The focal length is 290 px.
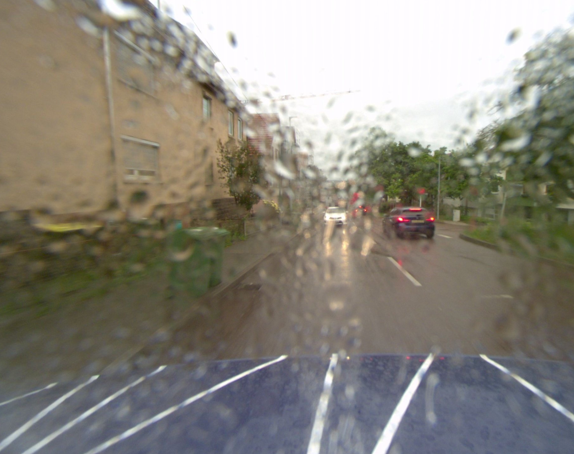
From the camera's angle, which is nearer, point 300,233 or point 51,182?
point 51,182

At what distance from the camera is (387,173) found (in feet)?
136

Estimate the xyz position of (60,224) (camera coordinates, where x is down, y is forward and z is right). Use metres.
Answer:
(-0.10, 7.30, -4.82)

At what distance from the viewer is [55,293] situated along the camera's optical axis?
17.9 feet

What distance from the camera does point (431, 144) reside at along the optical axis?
42.0 metres

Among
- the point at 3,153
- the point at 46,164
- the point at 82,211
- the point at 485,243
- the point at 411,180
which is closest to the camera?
the point at 3,153

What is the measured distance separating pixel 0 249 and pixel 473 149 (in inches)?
1292

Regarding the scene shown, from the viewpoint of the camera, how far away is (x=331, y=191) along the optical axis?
77.7 m

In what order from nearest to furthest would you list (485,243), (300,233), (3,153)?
(3,153) < (485,243) < (300,233)

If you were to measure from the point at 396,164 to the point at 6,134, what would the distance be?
141 feet

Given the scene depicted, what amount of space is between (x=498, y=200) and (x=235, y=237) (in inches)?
1363

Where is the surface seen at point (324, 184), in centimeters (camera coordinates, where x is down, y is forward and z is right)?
(-1121, 7542, 1045)

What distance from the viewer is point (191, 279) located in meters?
4.83

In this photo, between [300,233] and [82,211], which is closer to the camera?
[82,211]

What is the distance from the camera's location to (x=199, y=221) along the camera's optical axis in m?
13.5

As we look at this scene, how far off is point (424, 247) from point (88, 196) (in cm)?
1020

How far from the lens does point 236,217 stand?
18.0 metres

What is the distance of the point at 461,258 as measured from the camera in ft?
25.5

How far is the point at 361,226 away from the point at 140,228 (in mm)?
14502

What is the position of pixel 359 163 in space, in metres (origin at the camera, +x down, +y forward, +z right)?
(-9.74, 42.61, 11.53)

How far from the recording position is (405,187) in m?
39.9

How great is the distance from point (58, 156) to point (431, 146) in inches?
1821

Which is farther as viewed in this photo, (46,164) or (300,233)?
(300,233)
